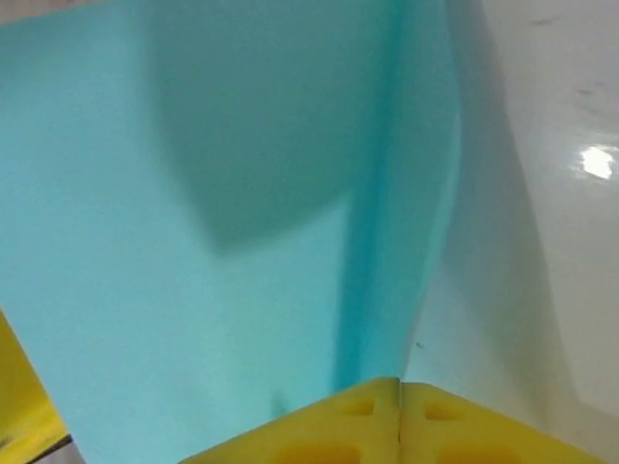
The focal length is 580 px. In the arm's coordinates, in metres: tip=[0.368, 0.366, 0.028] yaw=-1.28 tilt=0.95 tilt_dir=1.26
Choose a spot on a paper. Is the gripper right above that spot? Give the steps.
Paper: pixel (194, 178)
Spot straight below the gripper: (454, 397)
Gap right in the picture ≈ -0.030 m
Gap up in the picture ≈ 0.037 m
Picture right, in the arm's axes = (cos(yaw), sin(yaw)) = (cos(-1.28), sin(-1.28)) = (0.287, -0.958)
Picture up, in the arm's axes = (-sin(yaw), cos(yaw)) = (0.958, 0.287)
Move = gap right × picture right + gap up × picture up = -0.030 × (0.287, -0.958) + 0.037 × (0.958, 0.287) = (0.027, 0.039) m
New position = tip + move = (0.368, 0.366) + (0.027, 0.039) = (0.395, 0.405) m
Distance to move = √(0.027² + 0.039²) = 0.047 m
Lined up (within 0.02 m)? 0.047 ≥ 0.02, so no
